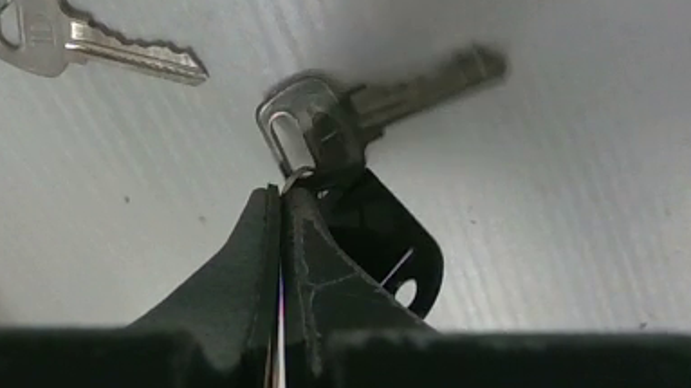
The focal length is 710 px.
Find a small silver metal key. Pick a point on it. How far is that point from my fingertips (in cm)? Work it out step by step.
Where the fingertips would meet: pixel (283, 201), depth: about 14.9 cm
Small silver metal key: pixel (331, 120), depth: about 14.7 cm
Forward = object depth - fingertip depth = 14.7 - 14.9 = -0.2 cm
Right of the fingertips: about 1.0 cm
Down from the fingertips: about -1.7 cm
Straight-line distance = sqrt(forward^2 + right^2 + down^2) = sqrt((-0.2)^2 + 1.0^2 + (-1.7)^2) = 2.0 cm
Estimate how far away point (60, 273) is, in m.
0.204
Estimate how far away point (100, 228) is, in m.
0.189
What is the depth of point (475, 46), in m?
0.134
